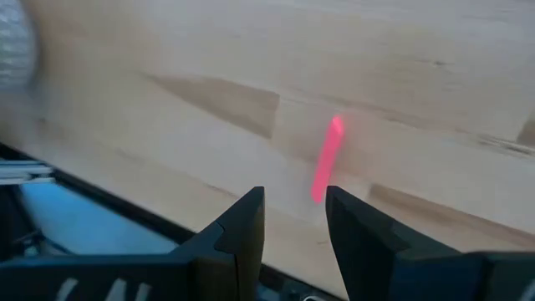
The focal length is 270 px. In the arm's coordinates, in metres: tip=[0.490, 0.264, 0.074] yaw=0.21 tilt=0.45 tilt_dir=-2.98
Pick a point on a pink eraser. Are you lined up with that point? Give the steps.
Pink eraser: at (335, 130)
Spot straight below the gripper: (339, 148)
Gap right in the image ≈ -0.003 m
Gap up in the image ≈ 0.011 m
Image right, in the arm's axes = (cos(yaw), sin(yaw)) = (cos(0.21), sin(0.21)) = (0.978, 0.208)
Image up, in the arm's axes = (-sin(yaw), cos(yaw)) = (-0.208, 0.978)
Move = gap right × image right + gap up × image up = -0.003 × (0.978, 0.208) + 0.011 × (-0.208, 0.978) = (-0.005, 0.010) m
New position = tip + move = (0.490, 0.264) + (-0.005, 0.010) = (0.485, 0.274) m
Length of the move = √((-0.005)² + 0.010²) = 0.011 m
Lined up (within 0.02 m)? 0.011 < 0.02, so yes
